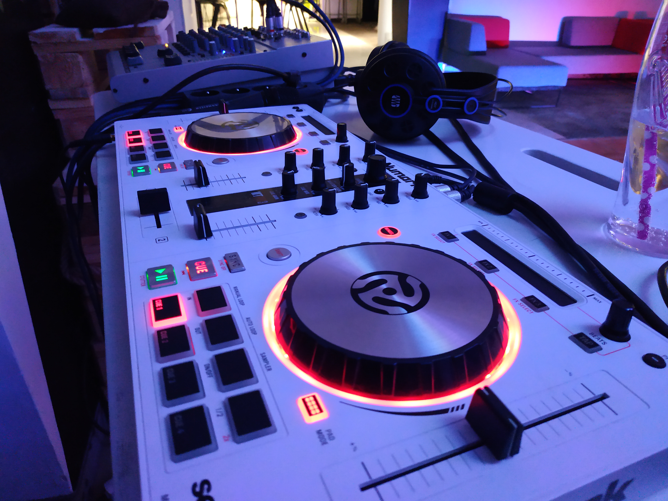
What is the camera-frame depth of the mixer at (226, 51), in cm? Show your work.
Edge pixels: (108, 71), (332, 47)
Real span across the view ≈ 39.4 cm
Apparent span = √((332 − 108)² + (71 − 47)²) = 225 px
Focal length ≈ 460 px
Distance = focal length × real span ÷ apparent span = 460 × 39.4 ÷ 225 = 80.6 cm
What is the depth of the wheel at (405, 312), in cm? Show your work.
Edge pixels: (273, 319), (506, 318)
Real span across the view ≈ 11.5 cm
Apparent span = √((506 − 273)² + (319 − 318)²) = 233 px
Distance = focal length × real span ÷ apparent span = 460 × 11.5 ÷ 233 = 22.7 cm
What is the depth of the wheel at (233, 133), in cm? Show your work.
Edge pixels: (185, 133), (296, 133)
Real span across the view ≈ 11.5 cm
Apparent span = 296 − 185 = 111 px
Distance = focal length × real span ÷ apparent span = 460 × 11.5 ÷ 111 = 47.7 cm
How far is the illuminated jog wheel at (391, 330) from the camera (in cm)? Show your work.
Edge pixels: (274, 324), (507, 324)
Real span across the view ≈ 11.5 cm
Apparent span = 507 − 274 = 233 px
Distance = focal length × real span ÷ apparent span = 460 × 11.5 ÷ 233 = 22.7 cm
